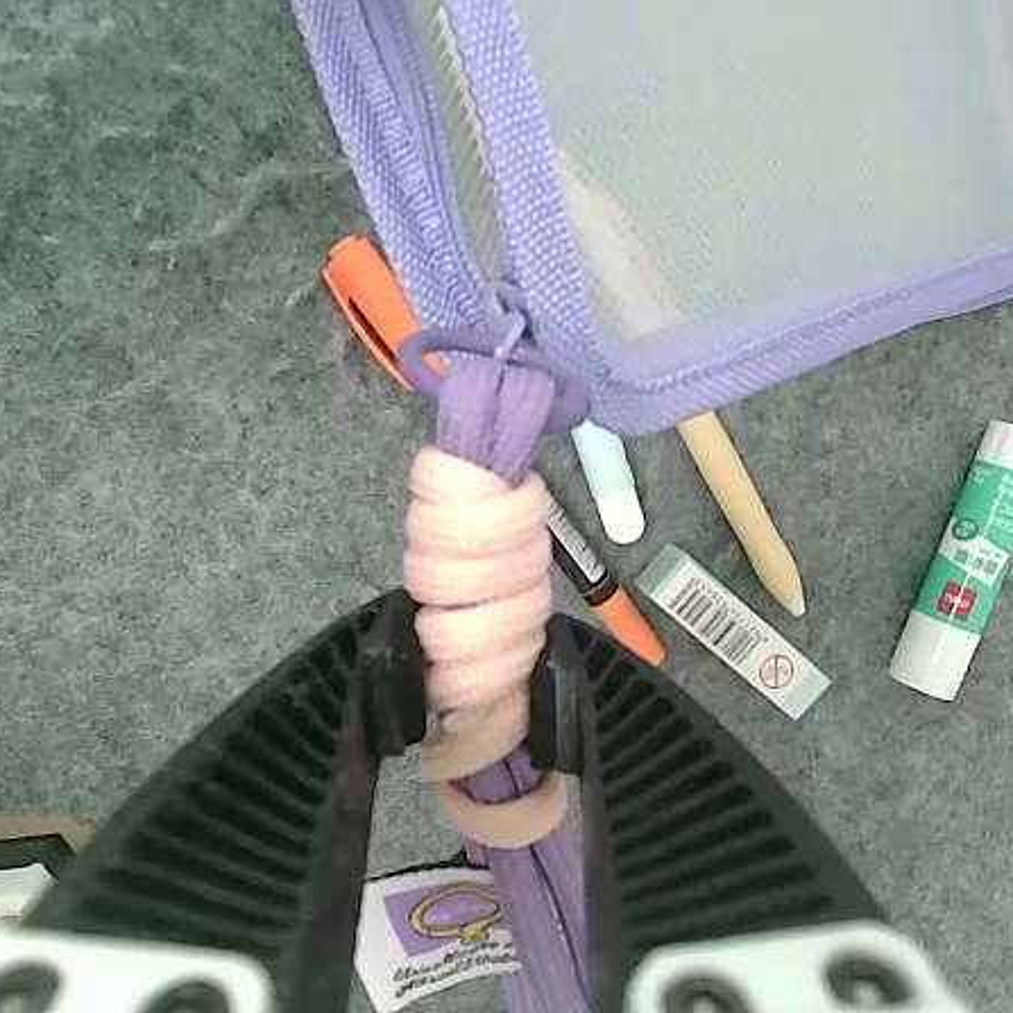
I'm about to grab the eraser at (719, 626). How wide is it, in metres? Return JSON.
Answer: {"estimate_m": 0.016}
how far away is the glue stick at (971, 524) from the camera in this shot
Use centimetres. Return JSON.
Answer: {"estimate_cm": 29.5}
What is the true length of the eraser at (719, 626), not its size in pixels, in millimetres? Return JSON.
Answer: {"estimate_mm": 61}
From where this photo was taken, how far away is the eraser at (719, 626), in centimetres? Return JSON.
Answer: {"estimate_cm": 27.9}
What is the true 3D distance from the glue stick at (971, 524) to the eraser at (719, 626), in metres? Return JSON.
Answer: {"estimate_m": 0.082}
